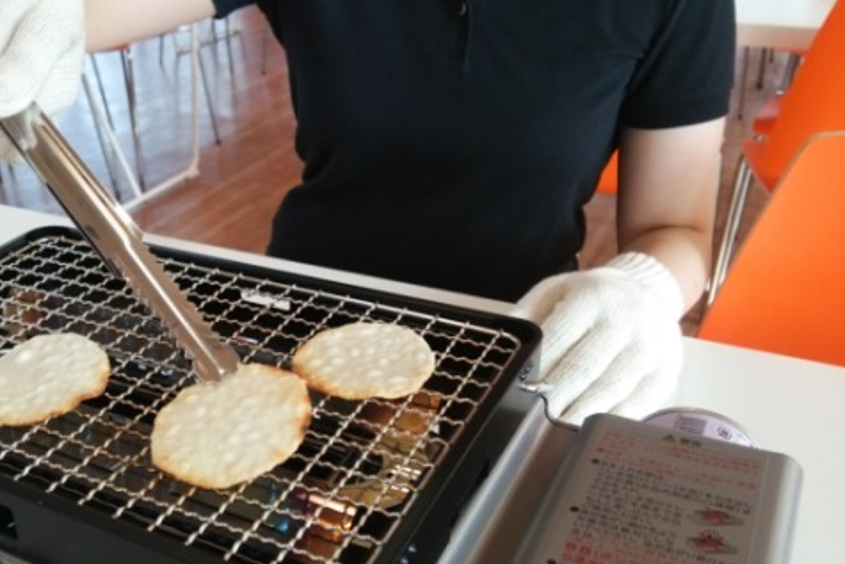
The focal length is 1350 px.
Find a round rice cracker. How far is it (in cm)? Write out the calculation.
Pixel: (232, 427)
Edge pixels: (152, 458), (308, 397)
Span in pixels = sqrt((308 - 152)^2 + (458 - 397)^2) = 168 px
True span ≈ 8.6 cm
Depth = focal length * true span / span in pixels = 1350 * 8.6 / 168 = 69.1 cm
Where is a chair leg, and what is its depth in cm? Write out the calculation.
Pixel: (730, 228)
Edge pixels: (708, 306), (744, 157)
Span in pixels = sqrt((744 - 708)^2 + (306 - 157)^2) = 153 px
True span ≈ 21.1 cm
Depth = focal length * true span / span in pixels = 1350 * 21.1 / 153 = 186.2 cm
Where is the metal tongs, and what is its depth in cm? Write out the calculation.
Pixel: (116, 241)
Edge pixels: (16, 116), (226, 372)
Span in pixels = sqrt((226 - 16)^2 + (372 - 116)^2) = 331 px
True span ≈ 17.8 cm
Depth = focal length * true span / span in pixels = 1350 * 17.8 / 331 = 72.6 cm
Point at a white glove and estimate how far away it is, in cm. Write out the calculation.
Pixel: (607, 337)
Edge pixels: (577, 424), (639, 253)
Span in pixels = sqrt((639 - 577)^2 + (424 - 253)^2) = 182 px
True span ≈ 11.0 cm
Depth = focal length * true span / span in pixels = 1350 * 11.0 / 182 = 81.6 cm
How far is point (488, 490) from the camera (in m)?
0.689
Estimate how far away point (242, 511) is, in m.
0.644
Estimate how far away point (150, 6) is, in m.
1.112
